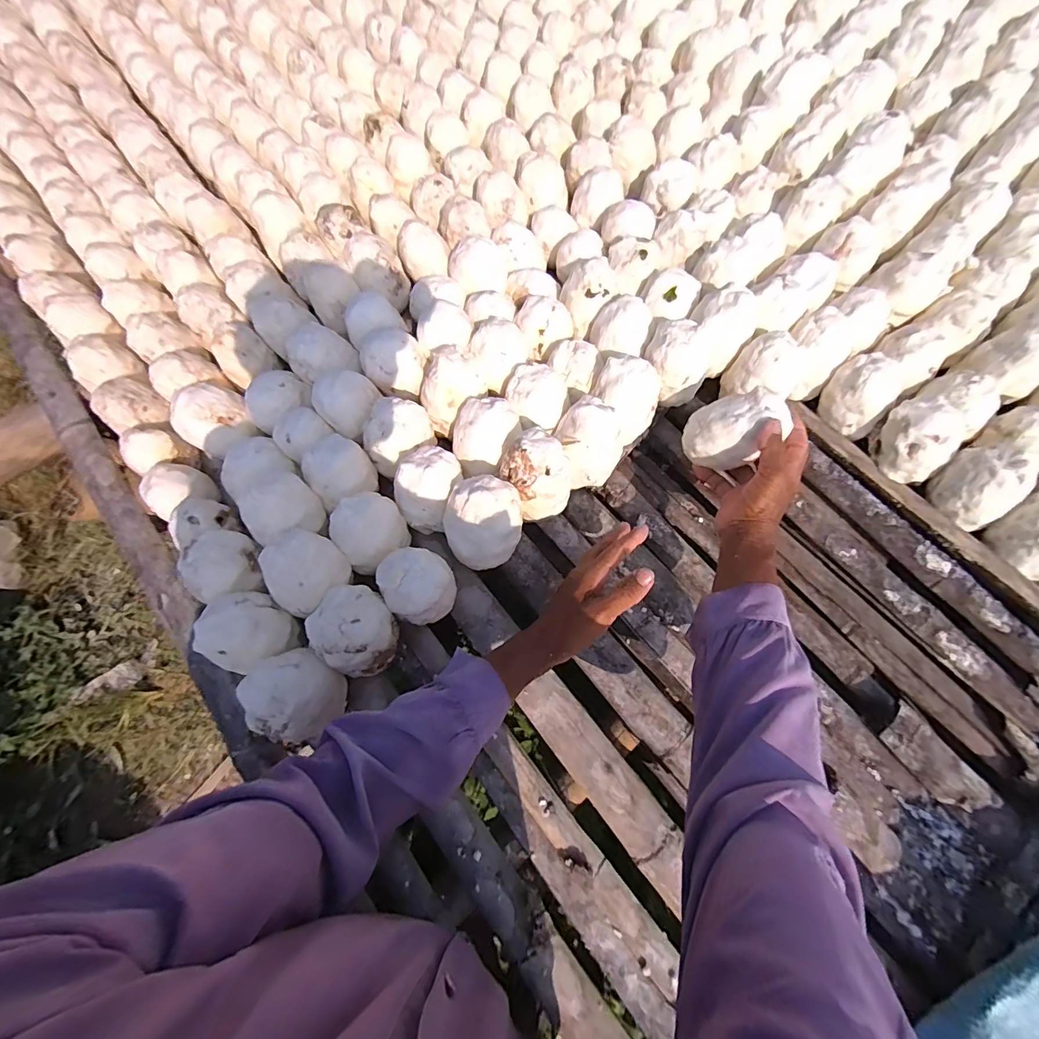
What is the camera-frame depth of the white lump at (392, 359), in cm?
57.0
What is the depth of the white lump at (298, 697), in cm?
44.1
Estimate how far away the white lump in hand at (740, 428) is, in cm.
49.2
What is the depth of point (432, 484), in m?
0.482
